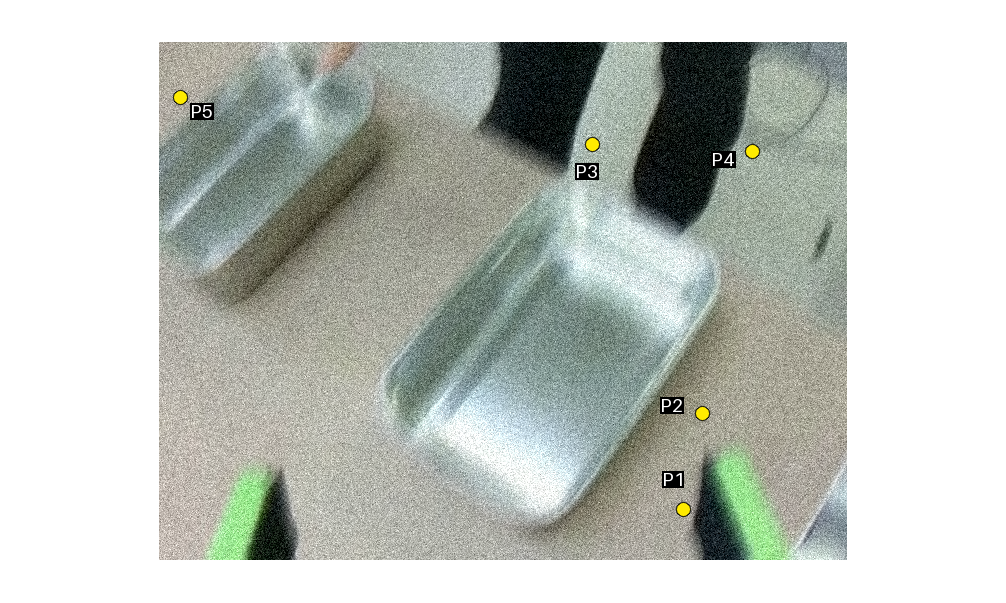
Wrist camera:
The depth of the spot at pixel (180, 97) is 60.6 centimeters.
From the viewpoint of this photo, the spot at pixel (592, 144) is 166.1 centimeters away.
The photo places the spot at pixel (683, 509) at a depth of 40.9 centimeters.
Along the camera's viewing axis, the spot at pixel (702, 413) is 43.4 centimeters out.
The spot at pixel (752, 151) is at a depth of 159.8 centimeters.
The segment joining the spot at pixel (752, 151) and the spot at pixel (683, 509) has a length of 135.1 centimeters.
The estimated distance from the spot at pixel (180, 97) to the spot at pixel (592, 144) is 117.4 centimeters.
